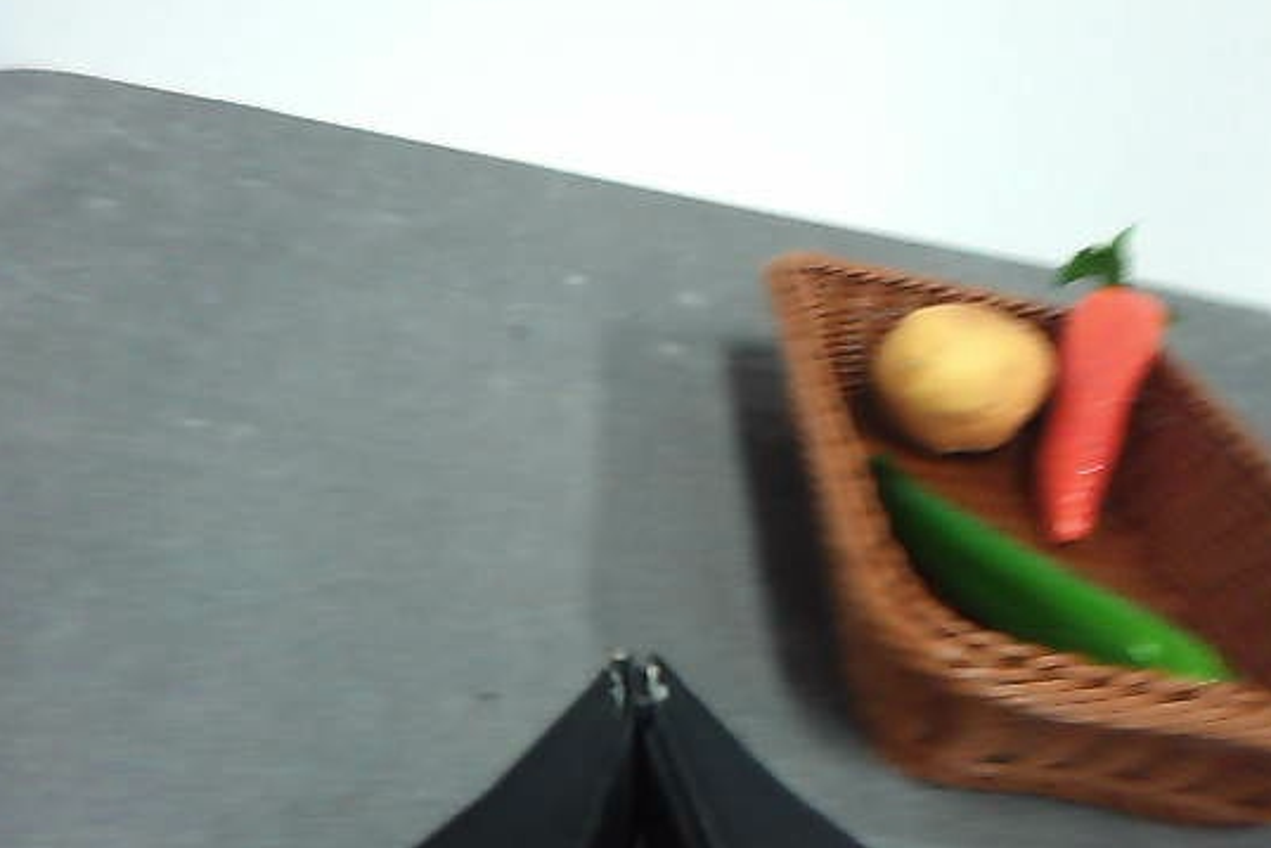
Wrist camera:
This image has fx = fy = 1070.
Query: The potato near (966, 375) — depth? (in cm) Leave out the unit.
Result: 43.6
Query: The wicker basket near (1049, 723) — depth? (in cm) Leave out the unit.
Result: 27.5
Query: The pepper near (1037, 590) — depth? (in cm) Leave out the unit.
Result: 34.8
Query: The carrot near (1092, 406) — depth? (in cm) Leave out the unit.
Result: 45.3
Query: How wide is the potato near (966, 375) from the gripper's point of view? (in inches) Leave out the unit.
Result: 2.8
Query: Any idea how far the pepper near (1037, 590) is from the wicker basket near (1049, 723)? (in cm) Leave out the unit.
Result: 8.2
